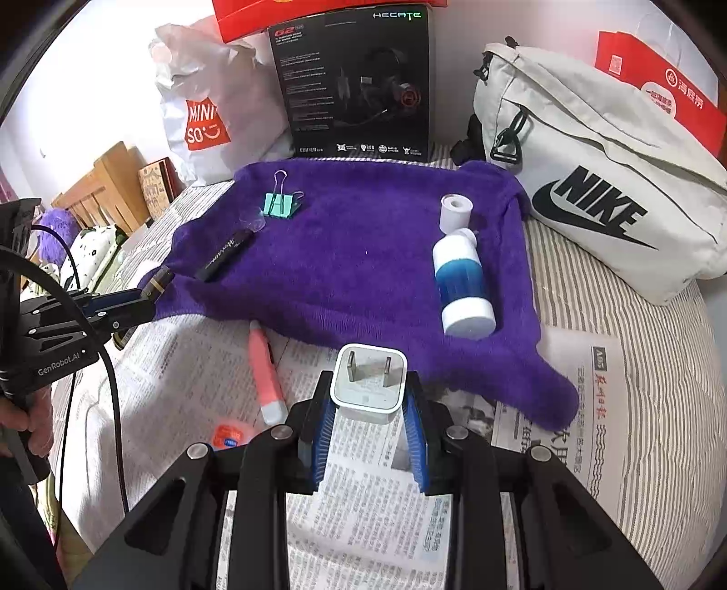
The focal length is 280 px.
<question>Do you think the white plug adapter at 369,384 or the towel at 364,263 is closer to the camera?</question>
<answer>white plug adapter</answer>
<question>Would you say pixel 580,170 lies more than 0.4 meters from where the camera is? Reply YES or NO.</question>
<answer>NO</answer>
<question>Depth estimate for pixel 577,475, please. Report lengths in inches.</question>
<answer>5</answer>
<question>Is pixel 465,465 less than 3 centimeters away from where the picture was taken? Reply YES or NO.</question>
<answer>NO</answer>
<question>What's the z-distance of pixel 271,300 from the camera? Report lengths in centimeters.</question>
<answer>19</answer>
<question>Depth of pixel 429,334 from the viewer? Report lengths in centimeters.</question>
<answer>16</answer>
